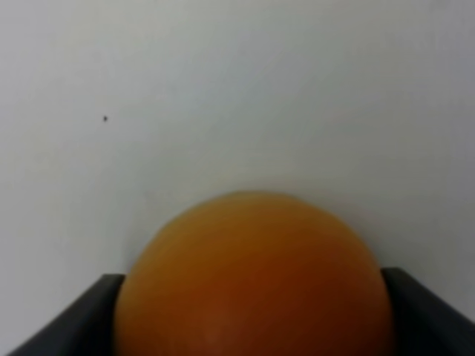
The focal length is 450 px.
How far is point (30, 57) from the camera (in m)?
0.11
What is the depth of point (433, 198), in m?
0.12
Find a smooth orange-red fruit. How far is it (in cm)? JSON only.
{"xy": [254, 274], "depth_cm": 8.6}
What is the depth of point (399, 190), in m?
0.12
